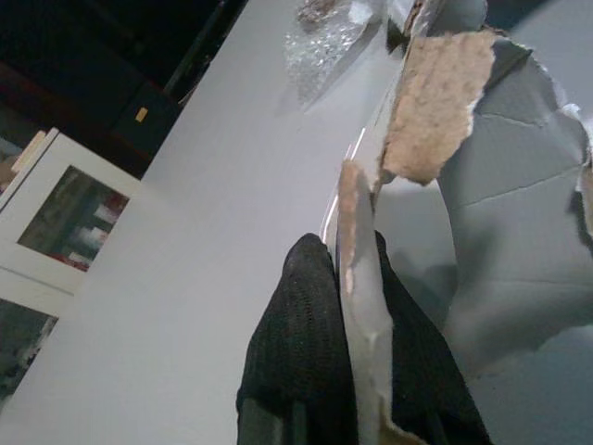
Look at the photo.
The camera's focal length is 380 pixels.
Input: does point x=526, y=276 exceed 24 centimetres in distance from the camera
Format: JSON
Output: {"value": false}
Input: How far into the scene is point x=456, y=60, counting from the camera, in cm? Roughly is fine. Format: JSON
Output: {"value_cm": 6}
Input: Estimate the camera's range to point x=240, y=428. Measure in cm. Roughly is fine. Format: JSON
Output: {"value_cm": 6}
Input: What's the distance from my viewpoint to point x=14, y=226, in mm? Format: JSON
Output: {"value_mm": 890}
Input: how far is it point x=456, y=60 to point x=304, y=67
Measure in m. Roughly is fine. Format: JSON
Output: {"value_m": 0.28}
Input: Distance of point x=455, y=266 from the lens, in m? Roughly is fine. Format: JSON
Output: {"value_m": 0.14}
